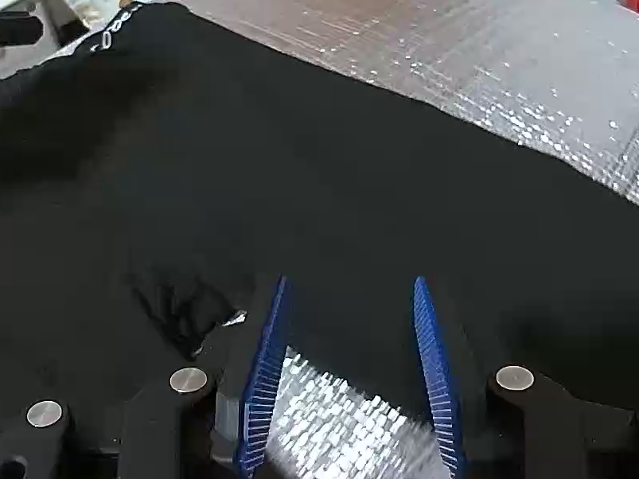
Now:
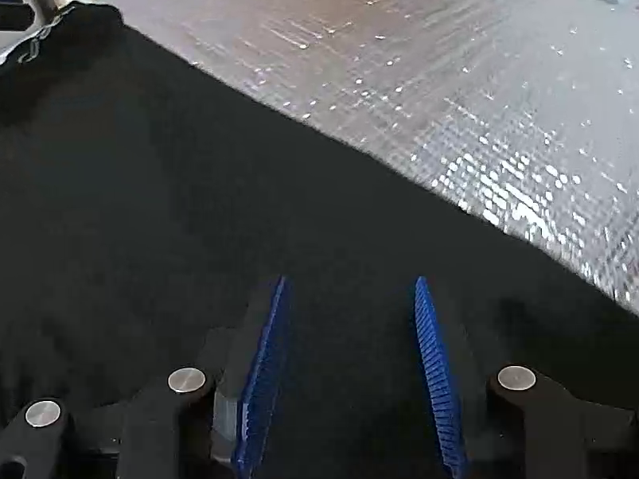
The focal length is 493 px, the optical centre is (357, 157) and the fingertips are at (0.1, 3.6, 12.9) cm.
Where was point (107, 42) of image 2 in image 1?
[172, 36]
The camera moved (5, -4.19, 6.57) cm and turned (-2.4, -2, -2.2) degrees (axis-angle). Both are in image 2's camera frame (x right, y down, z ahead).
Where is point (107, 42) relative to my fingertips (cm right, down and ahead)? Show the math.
Match in image 1: (172, 36)
Lens distortion: too large to triangulate
Depth by eye ~ 29.3 cm
Right of the camera ~ -16.8 cm
Down from the camera ~ -7.7 cm
Offset = (right, down, depth) - fingertips = (-16.8, -7.7, 29.3) - (0.1, 3.6, 12.9) = (-16.9, -11.3, 16.4) cm
Is that point where the fingertips would close? no
